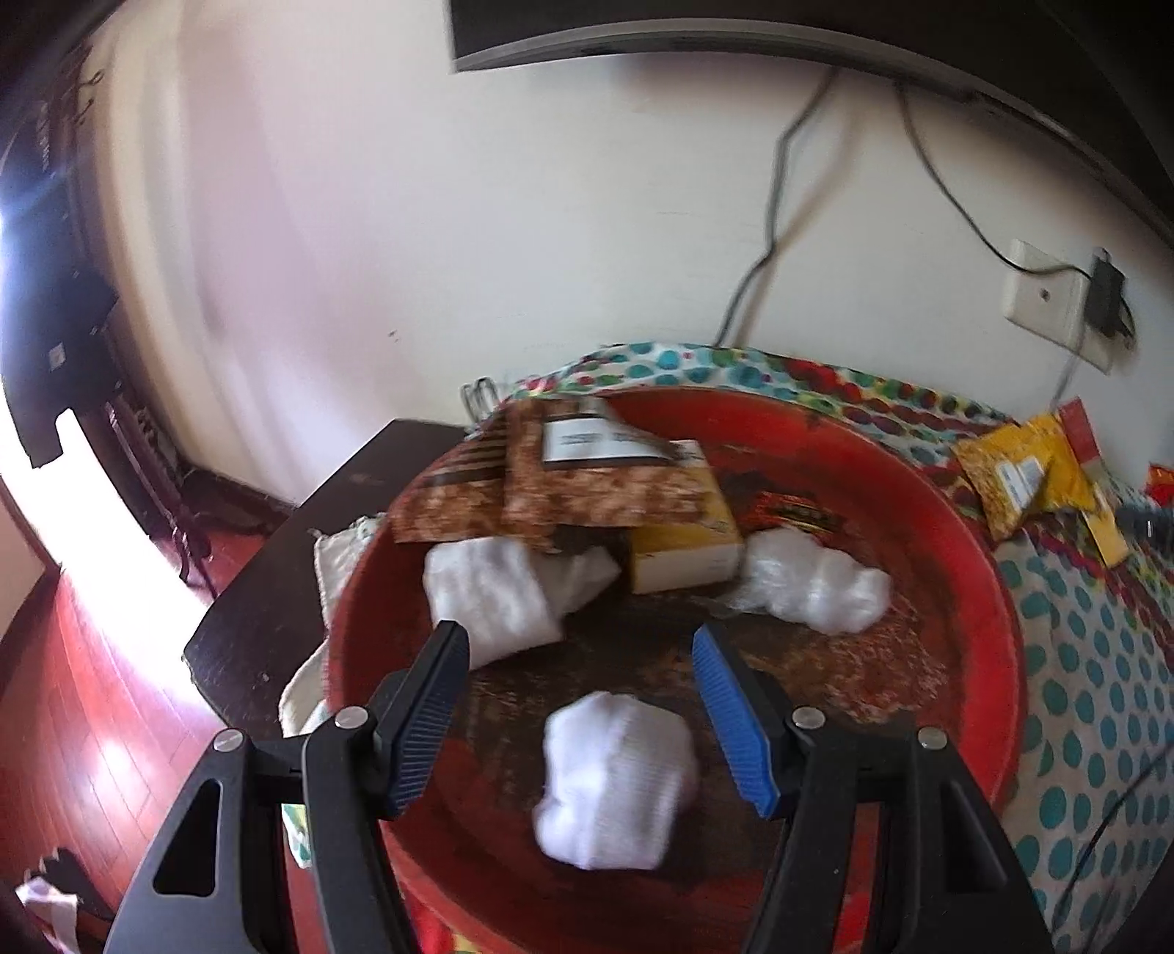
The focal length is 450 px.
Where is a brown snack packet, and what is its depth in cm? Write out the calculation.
Pixel: (577, 465)
Edge pixels: (506, 472), (694, 472)
Size in pixels = 694 − 506 = 188 px
Real size ≈ 6.5 cm
Depth = focal length × real size / size in pixels = 450 × 6.5 / 188 = 15.6 cm
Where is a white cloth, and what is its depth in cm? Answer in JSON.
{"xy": [621, 763], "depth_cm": 11.6}
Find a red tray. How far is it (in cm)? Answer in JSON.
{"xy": [467, 853], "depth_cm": 12.5}
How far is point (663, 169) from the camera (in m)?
0.323
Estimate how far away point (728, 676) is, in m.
0.085
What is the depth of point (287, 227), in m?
0.501
